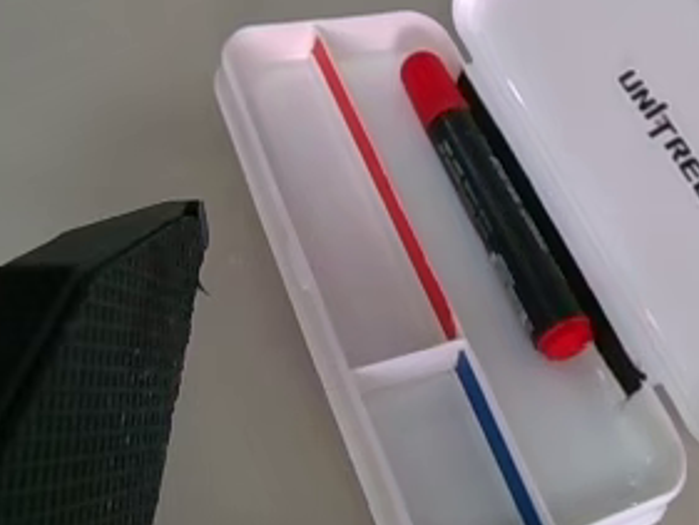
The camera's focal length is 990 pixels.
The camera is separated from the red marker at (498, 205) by 12.5 in.
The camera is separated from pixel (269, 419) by 11.3 in.
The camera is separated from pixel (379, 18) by 14.2 in.
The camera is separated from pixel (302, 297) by 11.7 in.
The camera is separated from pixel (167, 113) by 13.7 in.
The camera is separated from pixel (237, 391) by 11.4 in.
